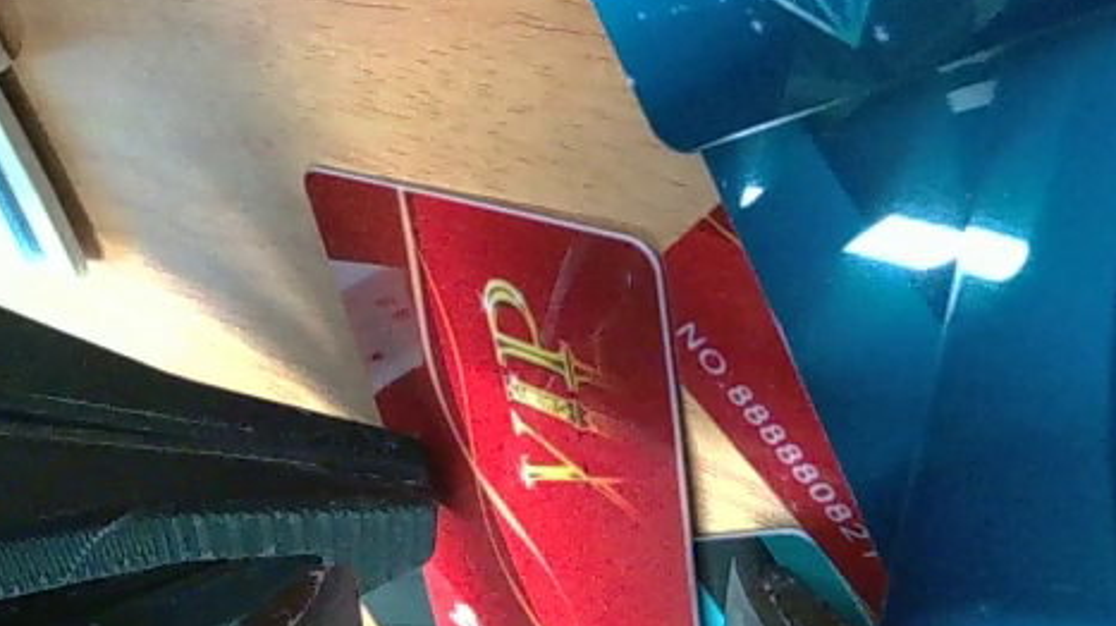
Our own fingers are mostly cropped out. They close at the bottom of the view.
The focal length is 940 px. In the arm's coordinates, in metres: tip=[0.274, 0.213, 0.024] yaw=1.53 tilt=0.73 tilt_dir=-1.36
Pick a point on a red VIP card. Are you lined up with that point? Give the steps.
Red VIP card: pixel (510, 330)
Where the gripper would land, going straight down: (633, 527)
Offset right in the picture ≈ -0.018 m
Offset up in the picture ≈ 0.019 m
Picture right, in the arm's axes = (cos(yaw), sin(yaw)) = (cos(1.53), sin(1.53)) = (0.041, 0.999)
Picture up, in the arm's axes = (-sin(yaw), cos(yaw)) = (-0.999, 0.041)
Move = offset right × picture right + offset up × picture up = -0.018 × (0.041, 0.999) + 0.019 × (-0.999, 0.041) = (-0.020, -0.017) m
Target = tip + move = (0.274, 0.213) + (-0.020, -0.017) = (0.254, 0.196) m
Length of the move = √((-0.020)² + (-0.017)²) = 0.026 m
Lined up (within 0.02 m)? 0.026 ≥ 0.02, so no
